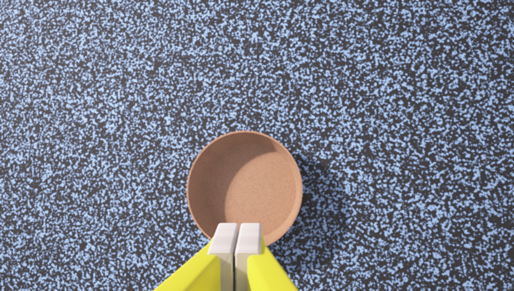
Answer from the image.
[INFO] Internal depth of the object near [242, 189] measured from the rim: 23 mm
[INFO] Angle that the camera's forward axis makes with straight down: 14 degrees
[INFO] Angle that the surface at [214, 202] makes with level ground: 0 degrees
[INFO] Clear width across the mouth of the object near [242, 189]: 97 mm
